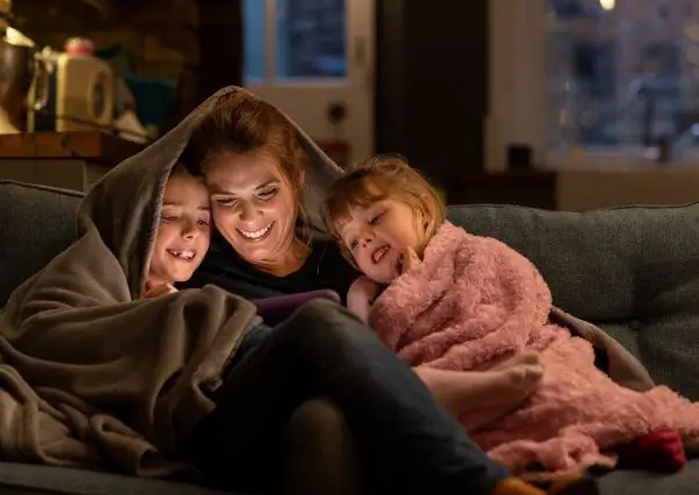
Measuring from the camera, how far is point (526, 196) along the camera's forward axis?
416 centimetres

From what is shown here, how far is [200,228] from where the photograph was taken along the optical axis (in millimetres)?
2067

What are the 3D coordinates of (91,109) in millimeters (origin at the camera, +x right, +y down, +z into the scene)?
(-748, -401, 3552)

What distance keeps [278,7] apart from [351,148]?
61cm

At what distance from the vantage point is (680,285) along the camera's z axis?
2.19 m

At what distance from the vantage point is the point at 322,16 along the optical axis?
15.0 ft

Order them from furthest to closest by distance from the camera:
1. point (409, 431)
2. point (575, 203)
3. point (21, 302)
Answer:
point (575, 203) > point (21, 302) > point (409, 431)

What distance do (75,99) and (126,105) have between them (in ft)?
1.44

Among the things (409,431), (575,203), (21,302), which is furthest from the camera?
(575,203)

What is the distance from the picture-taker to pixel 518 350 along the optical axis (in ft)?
6.14

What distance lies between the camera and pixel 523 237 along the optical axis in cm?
220

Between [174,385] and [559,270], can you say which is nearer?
[174,385]

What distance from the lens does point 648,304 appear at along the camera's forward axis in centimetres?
220

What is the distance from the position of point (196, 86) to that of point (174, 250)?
2.67m

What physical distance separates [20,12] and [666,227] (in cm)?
270

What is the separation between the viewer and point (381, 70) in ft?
14.7

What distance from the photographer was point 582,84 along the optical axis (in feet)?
15.0

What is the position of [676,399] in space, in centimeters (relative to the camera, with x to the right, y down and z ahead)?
(50, 23, 186)

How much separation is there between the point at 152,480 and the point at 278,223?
0.57 metres

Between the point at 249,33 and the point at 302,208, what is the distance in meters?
2.57

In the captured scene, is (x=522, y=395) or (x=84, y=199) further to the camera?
(x=84, y=199)

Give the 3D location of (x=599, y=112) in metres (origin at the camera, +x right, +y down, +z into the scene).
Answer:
(0.94, -0.50, 4.58)

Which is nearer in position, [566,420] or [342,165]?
[566,420]
